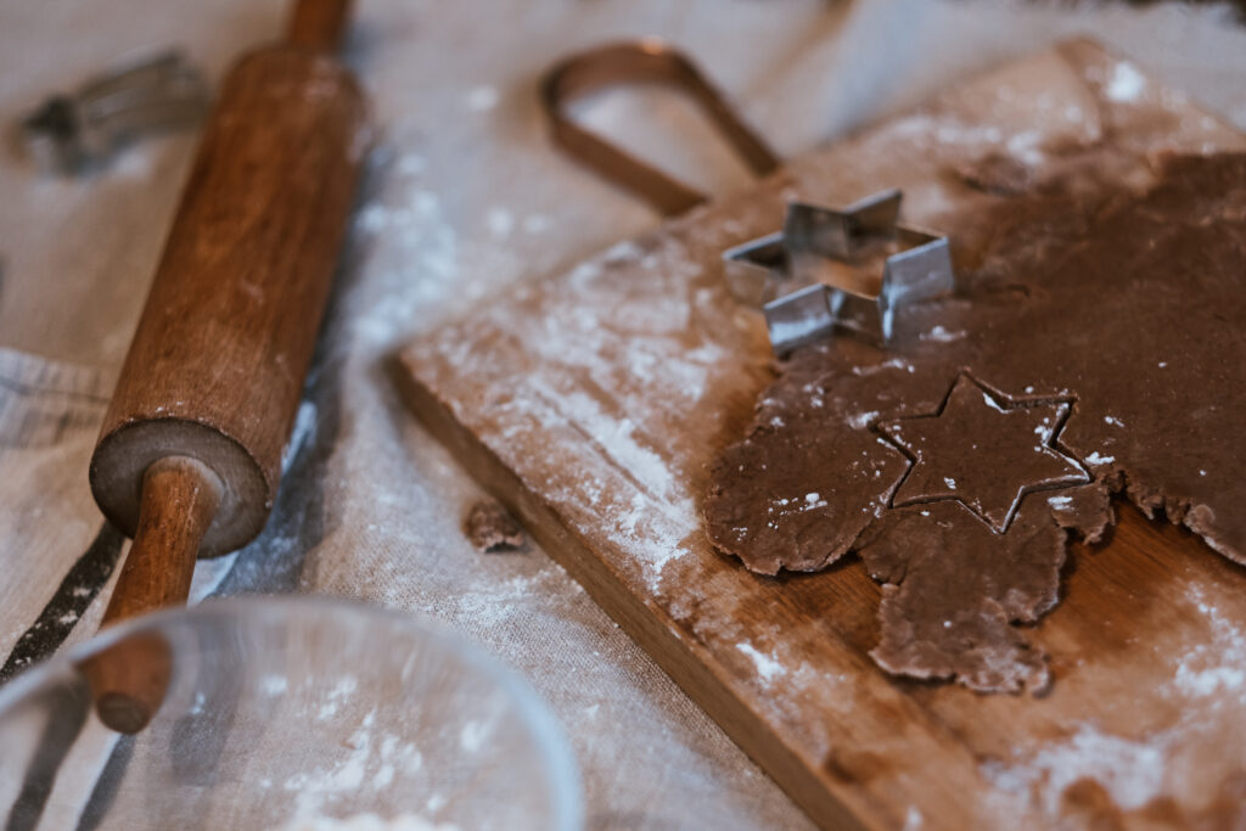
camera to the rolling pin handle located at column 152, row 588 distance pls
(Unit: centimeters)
40.0 cm
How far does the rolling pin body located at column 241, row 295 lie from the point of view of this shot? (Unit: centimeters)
46.0 cm
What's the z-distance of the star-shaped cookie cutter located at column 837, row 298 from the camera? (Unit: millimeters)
464 mm
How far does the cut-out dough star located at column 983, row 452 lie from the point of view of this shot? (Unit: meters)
0.430 m
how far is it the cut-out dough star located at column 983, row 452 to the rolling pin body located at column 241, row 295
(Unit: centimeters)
21.0 cm
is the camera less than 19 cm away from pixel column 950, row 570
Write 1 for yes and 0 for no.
0
